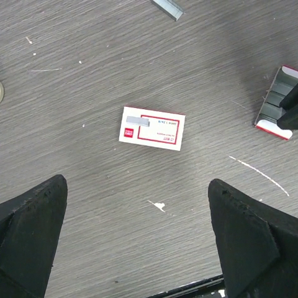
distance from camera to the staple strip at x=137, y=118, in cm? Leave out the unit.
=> 29.4
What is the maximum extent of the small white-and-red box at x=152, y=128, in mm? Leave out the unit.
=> 68
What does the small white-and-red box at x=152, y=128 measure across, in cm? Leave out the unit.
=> 3.9
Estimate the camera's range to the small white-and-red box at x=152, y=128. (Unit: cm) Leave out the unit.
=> 29.3
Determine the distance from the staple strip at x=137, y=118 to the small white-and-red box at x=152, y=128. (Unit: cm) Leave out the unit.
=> 1.9
